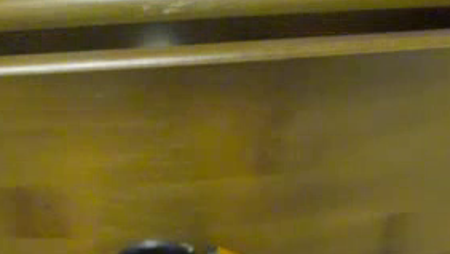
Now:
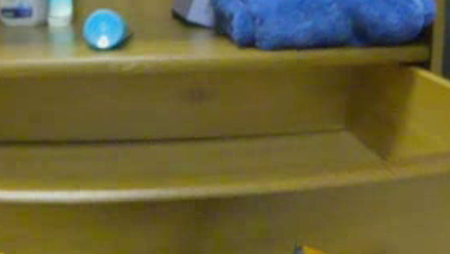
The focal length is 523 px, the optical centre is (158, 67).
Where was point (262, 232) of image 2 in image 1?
moved
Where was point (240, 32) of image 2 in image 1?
out of view
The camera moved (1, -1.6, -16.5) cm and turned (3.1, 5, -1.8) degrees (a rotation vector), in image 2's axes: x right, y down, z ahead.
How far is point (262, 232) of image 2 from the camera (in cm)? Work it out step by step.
In image 1: it moved, so can't triangulate
Depth by eye: about 17.5 cm
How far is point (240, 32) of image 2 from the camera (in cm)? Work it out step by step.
In image 1: out of view, so can't triangulate
Depth by eye: about 40.2 cm
